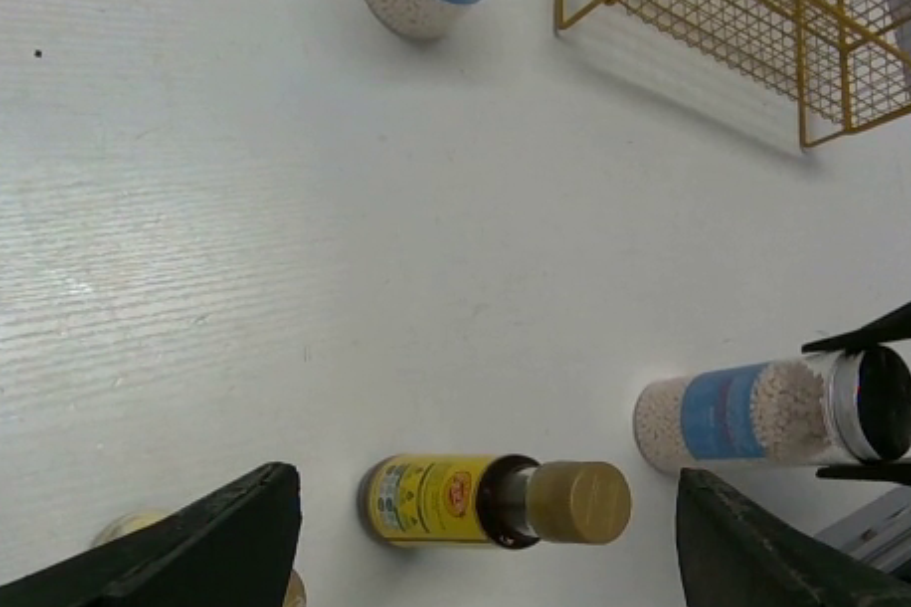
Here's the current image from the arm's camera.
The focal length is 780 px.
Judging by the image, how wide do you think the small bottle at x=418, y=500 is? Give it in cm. 3 cm.
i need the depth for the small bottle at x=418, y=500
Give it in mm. 327 mm.
